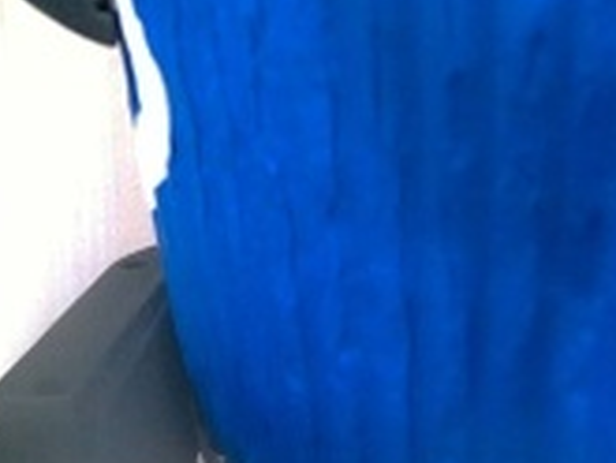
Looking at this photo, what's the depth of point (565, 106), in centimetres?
4.9
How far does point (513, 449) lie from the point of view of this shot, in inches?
2.4
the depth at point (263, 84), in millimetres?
68
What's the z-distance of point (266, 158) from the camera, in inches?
2.8
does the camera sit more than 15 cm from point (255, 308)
No.
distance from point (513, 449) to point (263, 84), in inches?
1.4
